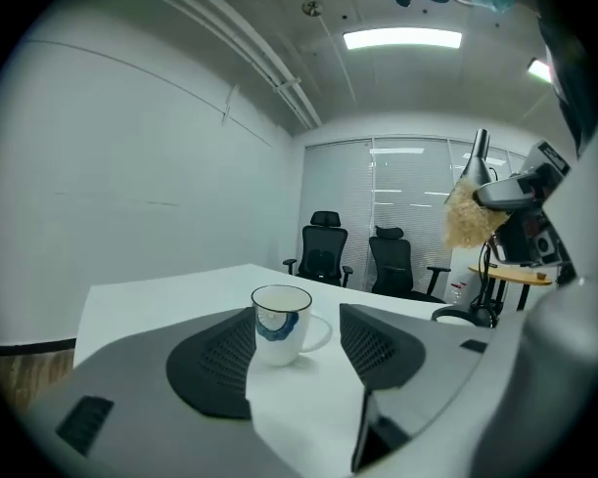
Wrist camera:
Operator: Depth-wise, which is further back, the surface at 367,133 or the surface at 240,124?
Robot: The surface at 367,133.
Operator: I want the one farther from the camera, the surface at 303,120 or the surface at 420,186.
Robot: The surface at 303,120.
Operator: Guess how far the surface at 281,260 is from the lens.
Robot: 248 cm.
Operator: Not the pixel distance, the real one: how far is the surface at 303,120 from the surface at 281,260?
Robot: 236 cm.
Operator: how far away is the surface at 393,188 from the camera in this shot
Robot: 172 cm.
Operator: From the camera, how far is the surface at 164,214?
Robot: 95 cm.
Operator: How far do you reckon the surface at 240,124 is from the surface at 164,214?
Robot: 133 cm.
